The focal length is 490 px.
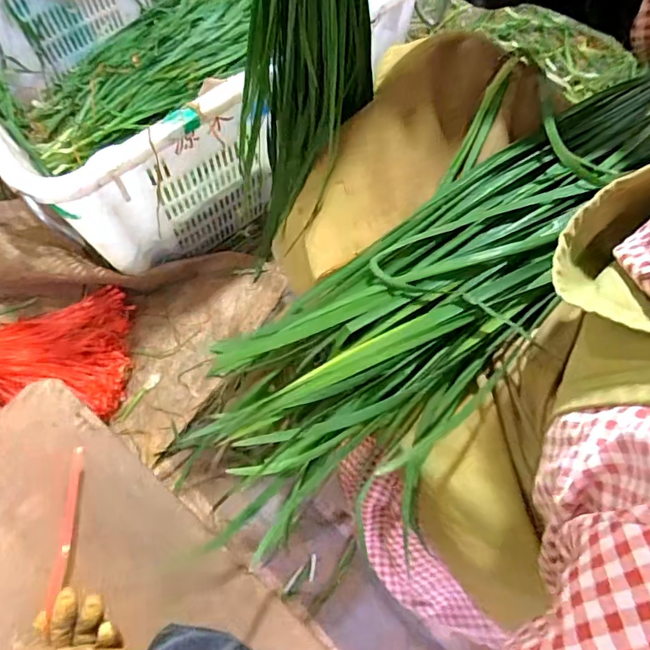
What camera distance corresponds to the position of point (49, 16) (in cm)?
75.8

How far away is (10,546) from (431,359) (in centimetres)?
39.3

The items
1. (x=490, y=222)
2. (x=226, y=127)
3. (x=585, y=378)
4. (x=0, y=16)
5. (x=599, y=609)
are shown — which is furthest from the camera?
(x=0, y=16)

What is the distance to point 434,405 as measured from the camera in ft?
1.182

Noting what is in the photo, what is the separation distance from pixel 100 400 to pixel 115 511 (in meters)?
0.338

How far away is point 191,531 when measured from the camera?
42.3cm

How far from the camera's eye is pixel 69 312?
2.616 ft

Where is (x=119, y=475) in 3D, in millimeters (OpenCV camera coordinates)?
(-187, 134, 435)

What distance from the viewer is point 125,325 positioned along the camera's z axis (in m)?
0.784

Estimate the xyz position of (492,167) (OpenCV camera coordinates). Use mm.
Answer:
(133, -128, 393)

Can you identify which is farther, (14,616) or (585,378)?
(14,616)

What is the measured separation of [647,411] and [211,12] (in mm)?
879

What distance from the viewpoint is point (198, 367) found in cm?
80.1

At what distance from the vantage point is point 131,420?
2.509ft

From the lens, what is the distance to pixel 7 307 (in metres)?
0.840

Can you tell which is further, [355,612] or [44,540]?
[355,612]

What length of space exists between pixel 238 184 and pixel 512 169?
0.471 meters

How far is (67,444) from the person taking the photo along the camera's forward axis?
447 mm

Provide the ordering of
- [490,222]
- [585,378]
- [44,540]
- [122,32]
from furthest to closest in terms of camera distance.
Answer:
[122,32], [44,540], [490,222], [585,378]

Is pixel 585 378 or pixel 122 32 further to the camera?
pixel 122 32

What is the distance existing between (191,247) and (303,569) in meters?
0.527

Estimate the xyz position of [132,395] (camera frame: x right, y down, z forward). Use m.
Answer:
(-0.318, 0.114, 0.784)

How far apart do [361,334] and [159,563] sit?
262 mm
